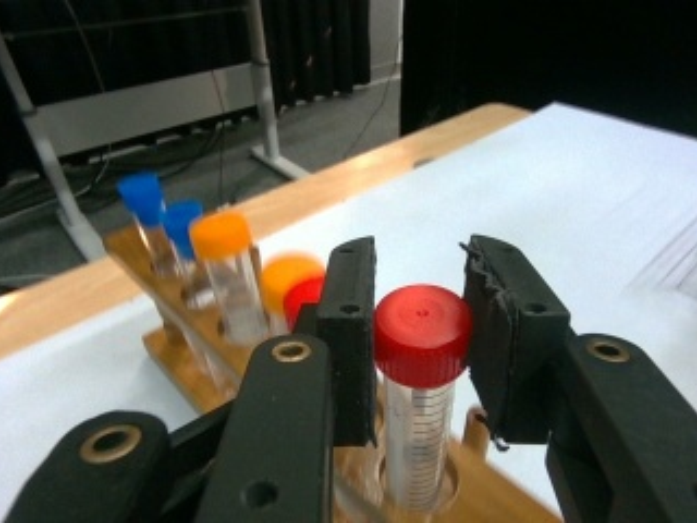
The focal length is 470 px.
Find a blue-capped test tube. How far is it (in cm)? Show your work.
Pixel: (138, 186)
Edges: (135, 175), (164, 276)
Span in pixels = √((164 − 135)² + (276 − 175)²) = 105 px
Real span ≈ 4.6 cm
Depth = focal length × real span / span in pixels = 470 × 4.6 / 105 = 20.6 cm
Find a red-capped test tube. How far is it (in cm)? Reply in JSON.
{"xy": [423, 321], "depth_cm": 9.4}
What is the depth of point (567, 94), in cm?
120.1
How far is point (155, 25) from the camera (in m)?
1.742
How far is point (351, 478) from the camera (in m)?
0.132
